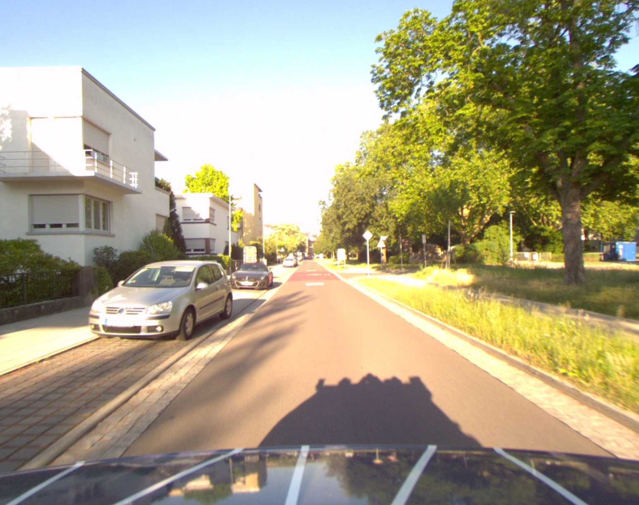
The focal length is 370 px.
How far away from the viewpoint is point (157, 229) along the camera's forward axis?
2085 cm

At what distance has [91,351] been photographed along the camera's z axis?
6667mm

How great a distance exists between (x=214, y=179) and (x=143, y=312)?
4975 centimetres

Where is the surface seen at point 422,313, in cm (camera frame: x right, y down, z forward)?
(267, 161, 998)

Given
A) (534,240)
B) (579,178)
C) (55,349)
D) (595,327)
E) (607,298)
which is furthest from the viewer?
(534,240)

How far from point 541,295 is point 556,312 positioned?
1868 mm

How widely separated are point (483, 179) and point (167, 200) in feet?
84.6

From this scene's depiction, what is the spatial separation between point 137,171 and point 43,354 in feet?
55.0

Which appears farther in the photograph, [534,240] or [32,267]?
[534,240]

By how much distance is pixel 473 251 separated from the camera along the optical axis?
40.6m

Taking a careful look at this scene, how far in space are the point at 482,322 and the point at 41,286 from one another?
1058 centimetres

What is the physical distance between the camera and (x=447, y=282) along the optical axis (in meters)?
19.0

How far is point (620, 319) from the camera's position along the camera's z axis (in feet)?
27.3

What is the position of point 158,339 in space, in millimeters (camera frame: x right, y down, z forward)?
(-2758, 1468, 6223)

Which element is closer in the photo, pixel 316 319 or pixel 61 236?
pixel 316 319

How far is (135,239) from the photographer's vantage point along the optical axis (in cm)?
2022

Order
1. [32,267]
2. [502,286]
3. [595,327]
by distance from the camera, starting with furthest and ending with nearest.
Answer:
[502,286] > [32,267] > [595,327]

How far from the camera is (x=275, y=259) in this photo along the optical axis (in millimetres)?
76038

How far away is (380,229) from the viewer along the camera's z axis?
41.6 metres

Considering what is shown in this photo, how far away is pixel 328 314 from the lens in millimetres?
10897

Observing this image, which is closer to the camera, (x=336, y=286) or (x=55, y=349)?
(x=55, y=349)

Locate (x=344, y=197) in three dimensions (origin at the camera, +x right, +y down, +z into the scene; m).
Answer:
(2.38, -5.46, 37.94)

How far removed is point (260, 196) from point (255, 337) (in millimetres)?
69197
